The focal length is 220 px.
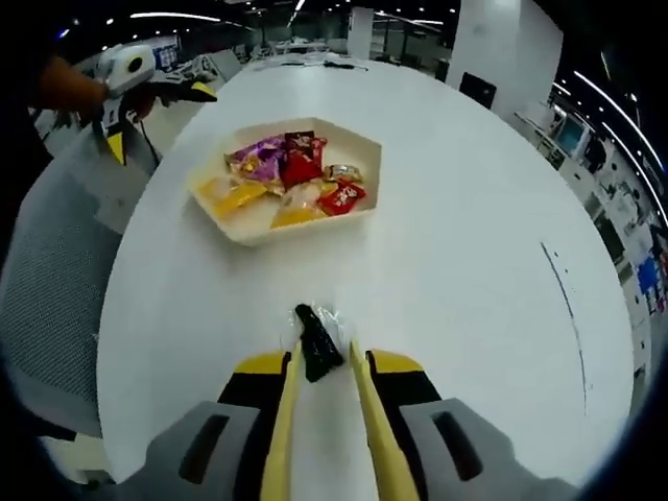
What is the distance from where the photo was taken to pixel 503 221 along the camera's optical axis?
23.2cm

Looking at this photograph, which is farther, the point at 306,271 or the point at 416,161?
the point at 416,161

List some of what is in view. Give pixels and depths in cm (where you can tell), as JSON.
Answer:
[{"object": "clear wrapper", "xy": [315, 336]}, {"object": "tray", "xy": [251, 234], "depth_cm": 15.2}]

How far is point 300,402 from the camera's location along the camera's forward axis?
4.80 inches

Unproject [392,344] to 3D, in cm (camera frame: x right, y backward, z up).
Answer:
(4.6, -14.7, -6.5)

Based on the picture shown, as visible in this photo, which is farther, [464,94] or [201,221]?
[464,94]

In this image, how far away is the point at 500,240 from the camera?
21.2 cm

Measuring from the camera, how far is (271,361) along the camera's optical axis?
88mm

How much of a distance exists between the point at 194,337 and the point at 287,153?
200mm

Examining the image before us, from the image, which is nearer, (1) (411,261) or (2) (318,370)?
(2) (318,370)

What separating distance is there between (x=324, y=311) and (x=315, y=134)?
0.799 ft

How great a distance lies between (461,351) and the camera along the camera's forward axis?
0.144 m

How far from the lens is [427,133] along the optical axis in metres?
0.351

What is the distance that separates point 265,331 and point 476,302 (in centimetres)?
18.3

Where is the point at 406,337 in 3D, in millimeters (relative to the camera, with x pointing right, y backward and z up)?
(57, -151, -61)

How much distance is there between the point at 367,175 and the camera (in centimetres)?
23.0

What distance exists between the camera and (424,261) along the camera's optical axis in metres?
0.188

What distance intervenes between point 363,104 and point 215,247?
43.8cm
